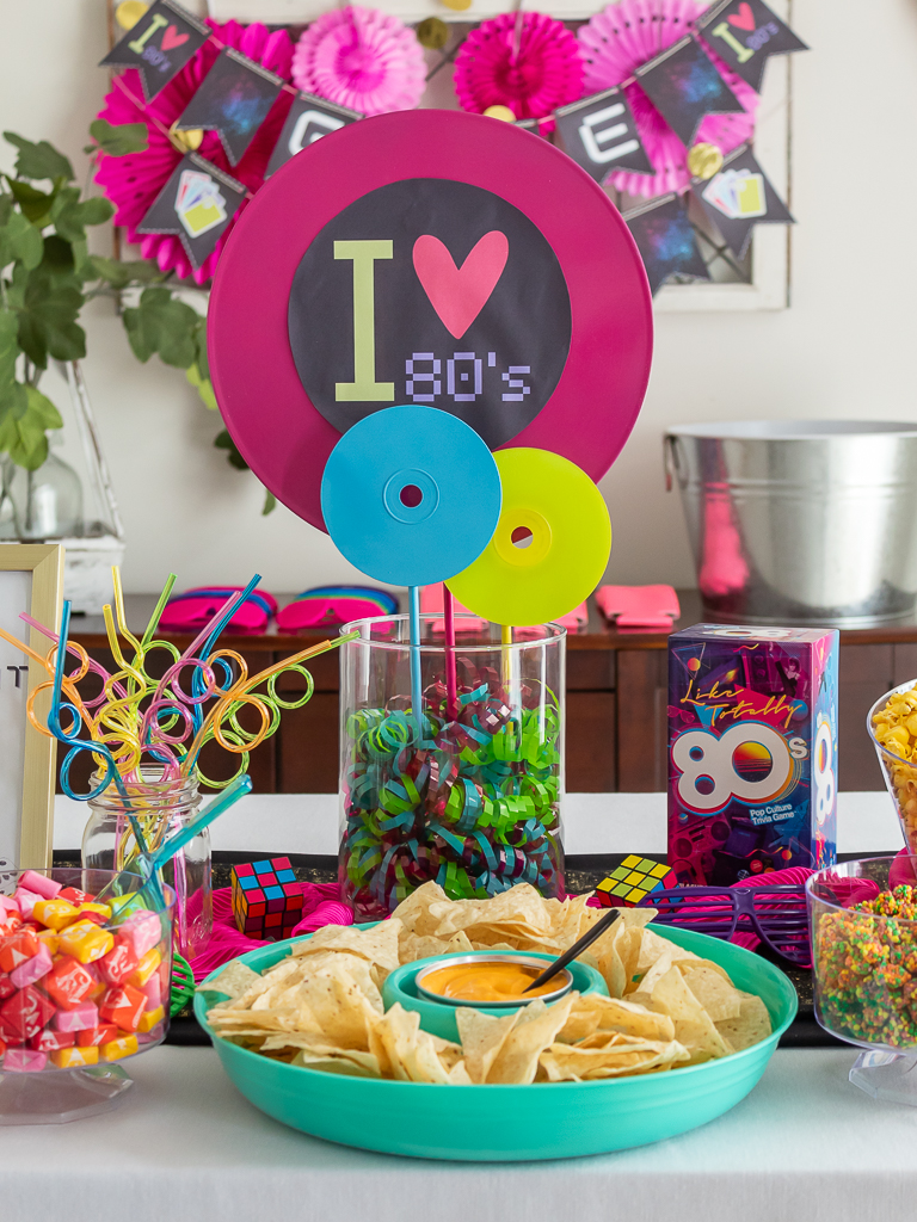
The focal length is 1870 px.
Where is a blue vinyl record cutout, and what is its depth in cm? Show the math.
Pixel: (411, 495)
Endpoints: (368, 415), (453, 575)
Apparent span = sqrt((453 - 368)**2 + (575 - 415)**2) = 181 px
Physical span ~ 12.1 cm
Depth = focal length * physical span / apparent span = 1870 * 12.1 / 181 = 125.0 cm
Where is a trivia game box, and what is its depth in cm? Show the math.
Pixel: (750, 751)
Endpoints: (743, 877), (759, 628)
Apparent span = sqrt((759 - 743)**2 + (877 - 628)**2) = 250 px
Physical span ~ 17.4 cm
Depth = focal length * physical span / apparent span = 1870 * 17.4 / 250 = 130.2 cm
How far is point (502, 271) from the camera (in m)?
1.320
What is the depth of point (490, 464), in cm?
124.3
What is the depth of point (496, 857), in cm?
123.4
